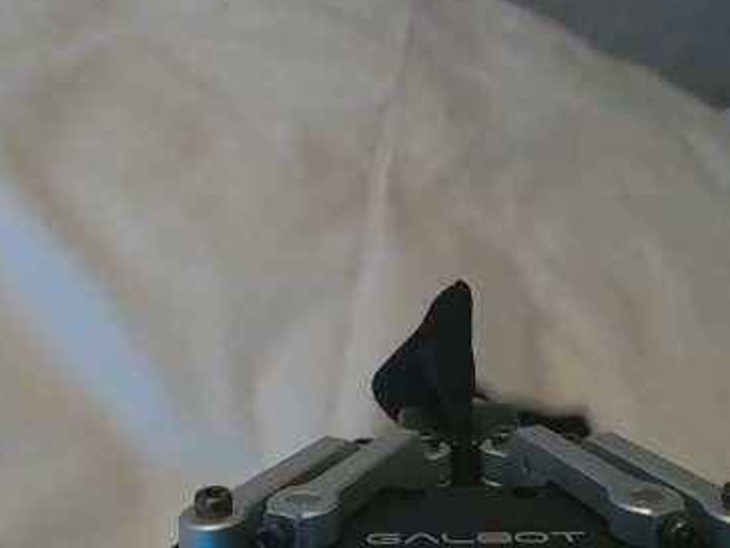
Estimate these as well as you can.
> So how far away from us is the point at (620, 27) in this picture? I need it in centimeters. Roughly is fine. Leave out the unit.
320
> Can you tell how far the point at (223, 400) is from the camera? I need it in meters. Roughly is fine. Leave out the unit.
0.27
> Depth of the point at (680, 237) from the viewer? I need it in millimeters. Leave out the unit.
601
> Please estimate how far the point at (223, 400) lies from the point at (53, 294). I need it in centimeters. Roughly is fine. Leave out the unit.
7
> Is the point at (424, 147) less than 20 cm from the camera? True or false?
false
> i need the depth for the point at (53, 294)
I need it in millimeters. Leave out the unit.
286
